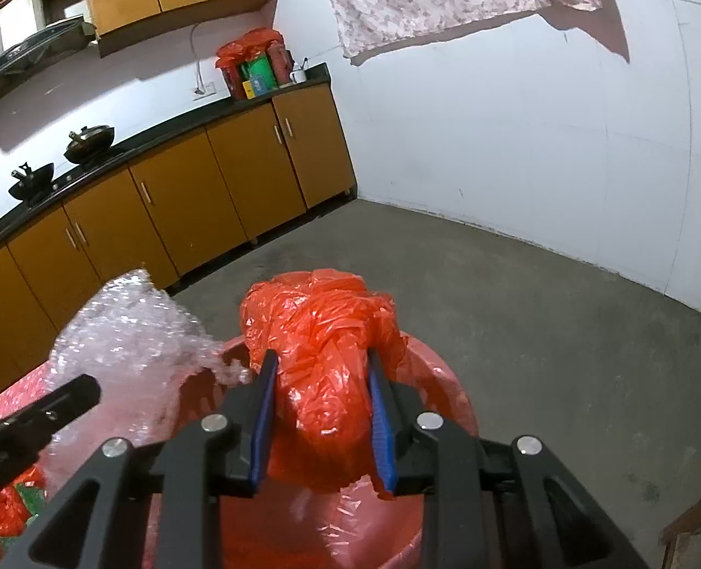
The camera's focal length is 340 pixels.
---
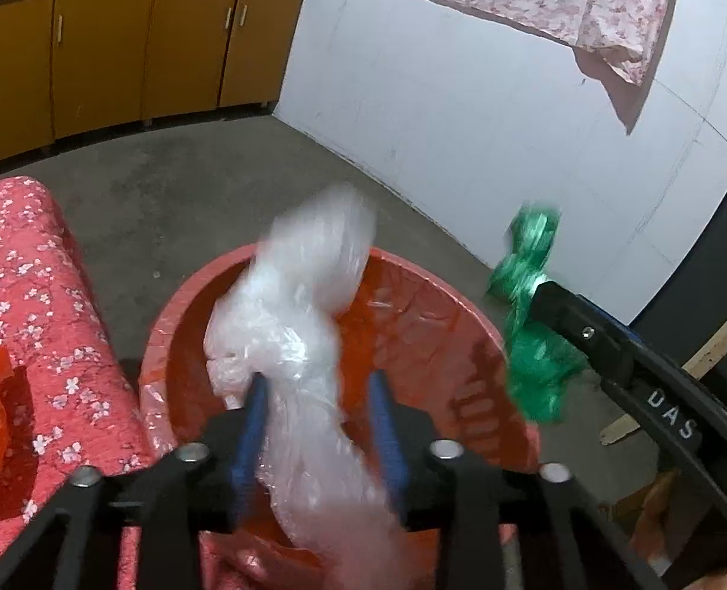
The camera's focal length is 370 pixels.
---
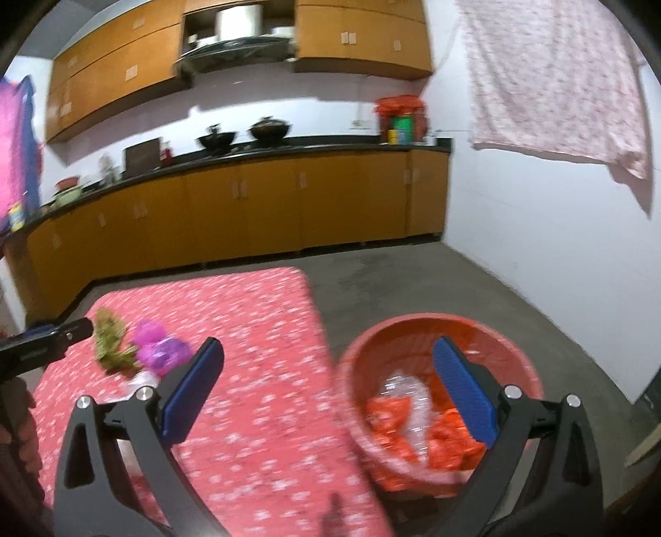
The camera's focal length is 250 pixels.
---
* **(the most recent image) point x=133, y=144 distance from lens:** 1.550 meters.
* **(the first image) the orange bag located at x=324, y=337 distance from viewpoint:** 0.122 meters.
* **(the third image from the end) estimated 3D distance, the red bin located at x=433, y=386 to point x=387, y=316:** 0.131 meters.
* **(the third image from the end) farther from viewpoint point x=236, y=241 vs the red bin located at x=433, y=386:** Point x=236, y=241.
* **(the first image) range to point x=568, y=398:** 0.645 meters.
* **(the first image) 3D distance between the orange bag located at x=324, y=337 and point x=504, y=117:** 1.194 meters.
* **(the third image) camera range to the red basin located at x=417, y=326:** 0.380 meters.
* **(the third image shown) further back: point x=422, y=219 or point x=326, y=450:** Point x=422, y=219.
